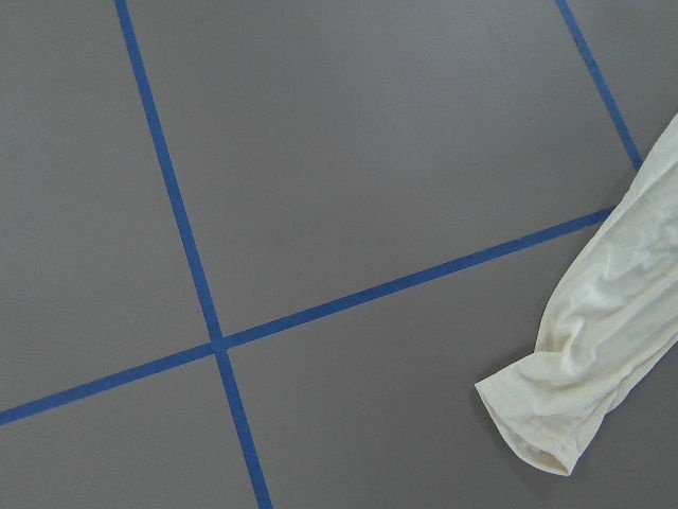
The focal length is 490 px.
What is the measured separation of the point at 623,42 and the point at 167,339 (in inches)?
19.47

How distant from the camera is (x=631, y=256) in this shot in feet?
1.380

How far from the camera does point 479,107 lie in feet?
1.466

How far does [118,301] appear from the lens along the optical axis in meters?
0.398

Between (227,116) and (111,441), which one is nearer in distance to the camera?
(111,441)

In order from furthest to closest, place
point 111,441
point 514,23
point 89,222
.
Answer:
point 514,23 > point 89,222 > point 111,441

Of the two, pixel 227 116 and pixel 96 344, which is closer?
pixel 96 344

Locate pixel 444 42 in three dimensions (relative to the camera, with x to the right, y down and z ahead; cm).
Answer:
(9.8, -19.9, 45.8)

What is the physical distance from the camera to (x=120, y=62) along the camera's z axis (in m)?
0.439

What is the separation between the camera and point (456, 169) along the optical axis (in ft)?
1.424

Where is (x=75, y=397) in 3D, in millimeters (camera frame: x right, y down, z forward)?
(-205, 108, 382)

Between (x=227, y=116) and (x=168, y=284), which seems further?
(x=227, y=116)

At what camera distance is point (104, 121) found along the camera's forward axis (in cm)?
42.7

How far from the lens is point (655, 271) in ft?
1.380

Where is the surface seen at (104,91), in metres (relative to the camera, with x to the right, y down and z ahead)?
(-0.207, -0.146, 0.433)

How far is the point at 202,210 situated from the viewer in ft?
1.364

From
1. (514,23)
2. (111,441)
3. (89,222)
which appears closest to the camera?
(111,441)

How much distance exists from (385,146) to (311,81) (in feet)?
0.295

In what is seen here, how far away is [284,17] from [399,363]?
0.328 m

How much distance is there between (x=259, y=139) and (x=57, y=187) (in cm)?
17.3

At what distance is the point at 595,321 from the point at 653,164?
0.505 feet

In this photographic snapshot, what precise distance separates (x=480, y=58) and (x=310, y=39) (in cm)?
15.8

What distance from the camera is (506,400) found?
386 millimetres
